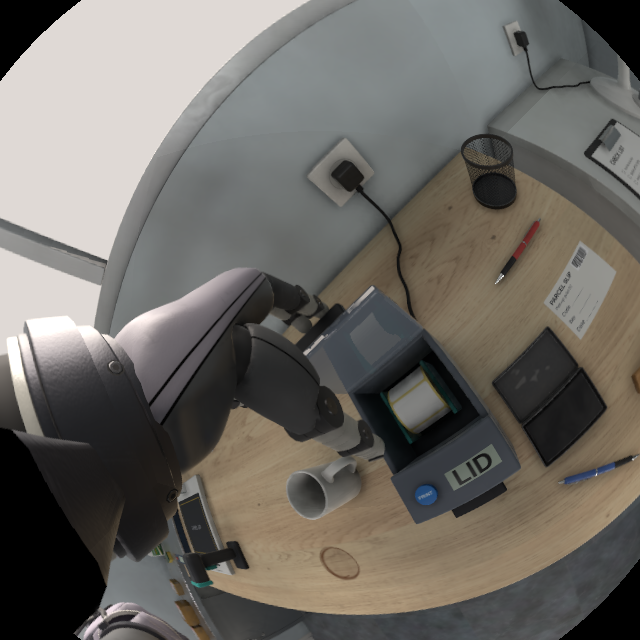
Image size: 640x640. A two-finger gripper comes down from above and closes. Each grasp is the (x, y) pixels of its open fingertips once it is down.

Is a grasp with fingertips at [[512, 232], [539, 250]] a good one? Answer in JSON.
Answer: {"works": true}

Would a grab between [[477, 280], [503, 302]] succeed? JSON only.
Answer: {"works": false, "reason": "misses"}

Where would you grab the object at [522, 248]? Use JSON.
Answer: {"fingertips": [[512, 239], [532, 255]]}

